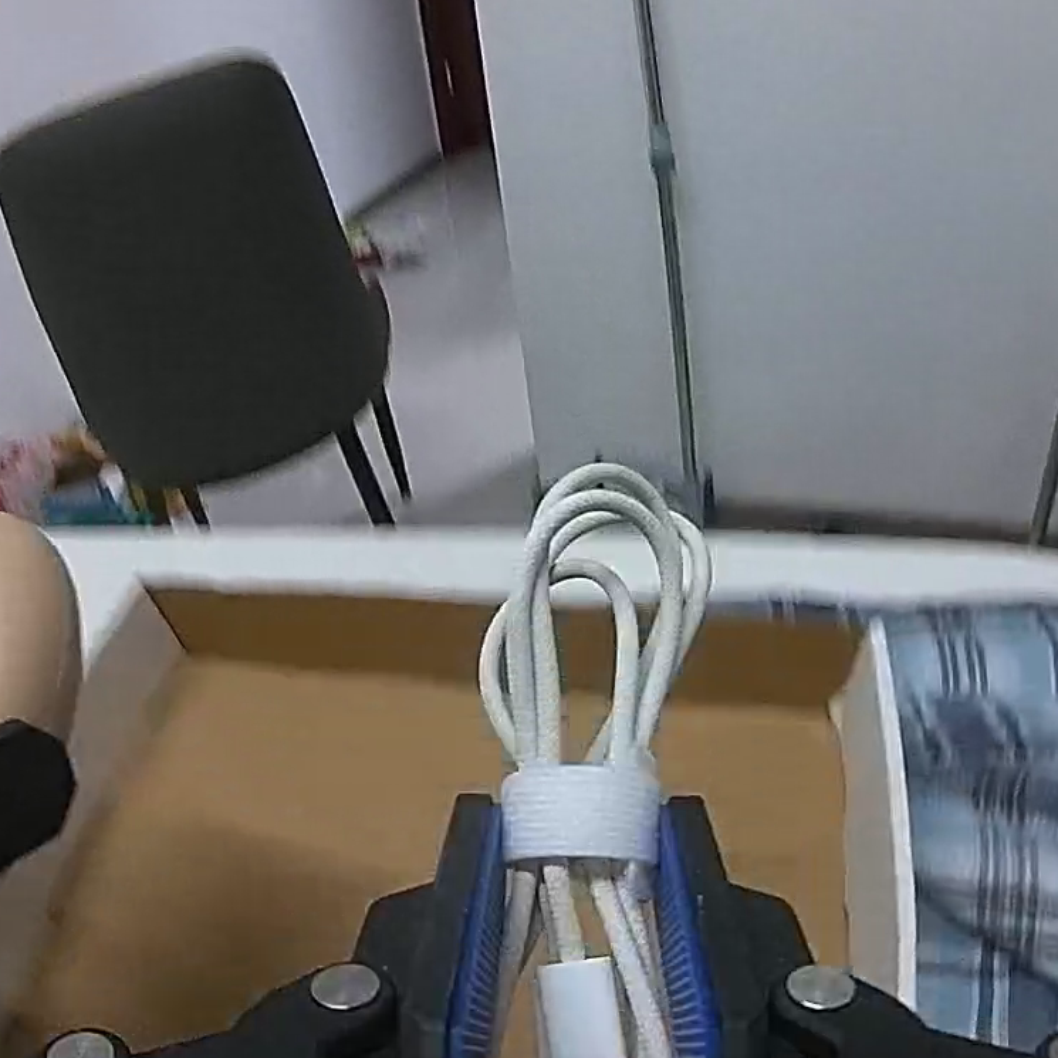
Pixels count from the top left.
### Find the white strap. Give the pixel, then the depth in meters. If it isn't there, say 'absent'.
(582, 784), 0.114m

